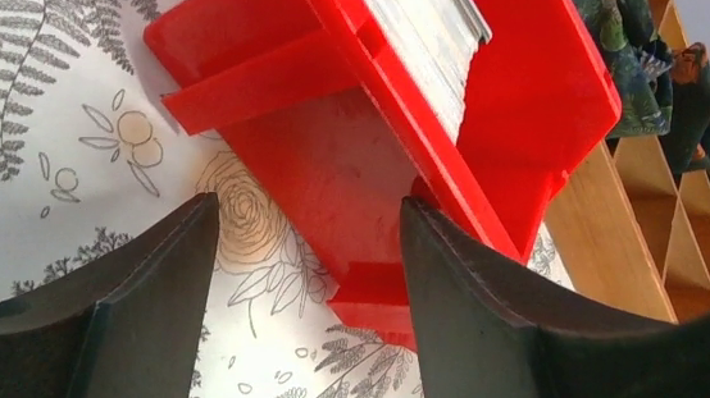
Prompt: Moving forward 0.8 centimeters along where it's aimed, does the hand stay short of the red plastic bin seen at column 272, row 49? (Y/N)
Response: Y.

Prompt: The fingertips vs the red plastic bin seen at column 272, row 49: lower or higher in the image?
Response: Lower.

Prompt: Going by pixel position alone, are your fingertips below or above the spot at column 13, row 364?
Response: Above.

